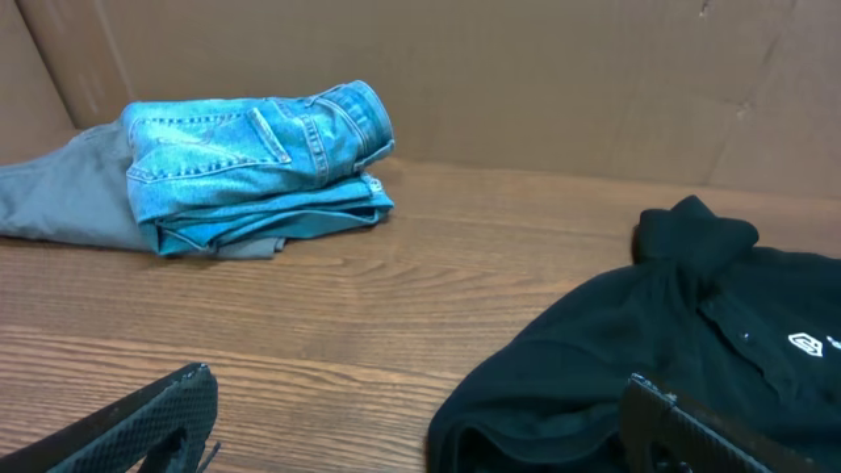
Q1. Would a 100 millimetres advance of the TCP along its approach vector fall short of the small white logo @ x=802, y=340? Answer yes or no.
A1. Yes.

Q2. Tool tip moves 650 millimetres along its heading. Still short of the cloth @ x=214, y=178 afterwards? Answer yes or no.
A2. No.

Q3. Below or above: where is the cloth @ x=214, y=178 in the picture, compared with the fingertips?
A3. In the picture, the cloth @ x=214, y=178 is above the fingertips.

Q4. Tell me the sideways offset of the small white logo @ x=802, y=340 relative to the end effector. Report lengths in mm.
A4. Best guess: 303 millimetres right.

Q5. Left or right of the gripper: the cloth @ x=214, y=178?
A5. The cloth @ x=214, y=178? left.

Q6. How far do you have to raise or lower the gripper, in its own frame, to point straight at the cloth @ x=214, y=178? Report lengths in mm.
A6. Shift 42 millimetres down.

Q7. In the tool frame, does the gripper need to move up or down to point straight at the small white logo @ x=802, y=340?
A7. It's down.

